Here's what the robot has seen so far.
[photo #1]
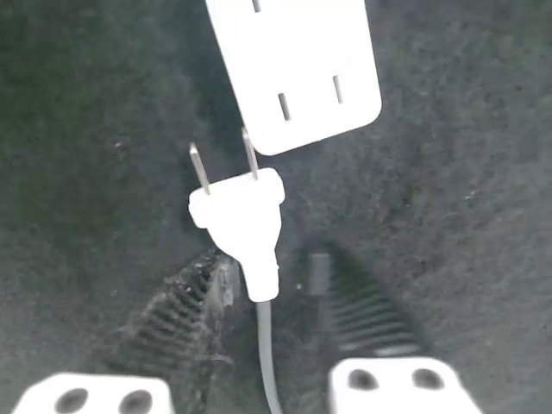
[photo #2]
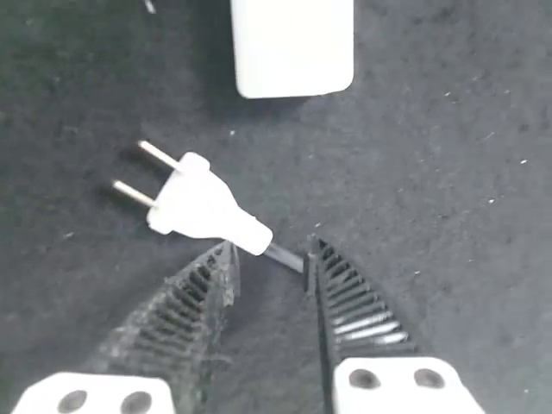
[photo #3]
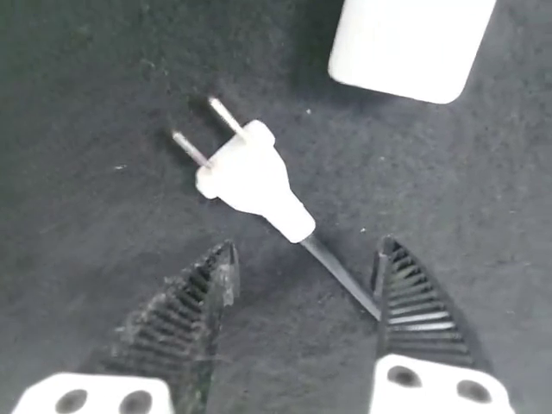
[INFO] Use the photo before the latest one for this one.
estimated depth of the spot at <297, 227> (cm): 14.1
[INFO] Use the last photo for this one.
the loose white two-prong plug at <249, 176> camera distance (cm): 11.2
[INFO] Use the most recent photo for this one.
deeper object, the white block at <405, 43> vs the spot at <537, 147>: spot at <537, 147>
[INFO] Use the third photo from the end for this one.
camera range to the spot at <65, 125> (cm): 9.6
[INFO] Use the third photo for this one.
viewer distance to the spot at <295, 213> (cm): 12.3
